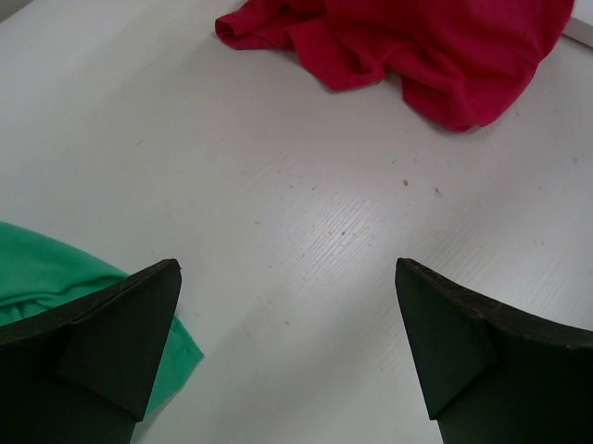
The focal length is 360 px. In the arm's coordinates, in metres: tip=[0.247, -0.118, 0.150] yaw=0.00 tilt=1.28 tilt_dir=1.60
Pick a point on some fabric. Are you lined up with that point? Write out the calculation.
Fabric: pixel (417, 55)
Going straight down, the gripper lands at: (312, 317)
Error right in the image: about 0.104 m
Error up in the image: about 0.231 m
Image right, in the arm's axes = (cos(yaw), sin(yaw)) = (cos(0.00), sin(0.00)) = (1.000, 0.000)
Image up, in the arm's axes = (-sin(yaw), cos(yaw)) = (0.000, 1.000)
Move = error right * image right + error up * image up = 0.104 * (1.000, 0.000) + 0.231 * (0.000, 1.000) = (0.104, 0.231) m
Goal = tip + move = (0.247, -0.118) + (0.104, 0.231) = (0.351, 0.113) m
Distance to move = sqrt(0.104^2 + 0.231^2) = 0.253 m
Lined up (within 0.02 m)? 0.253 >= 0.02, so no
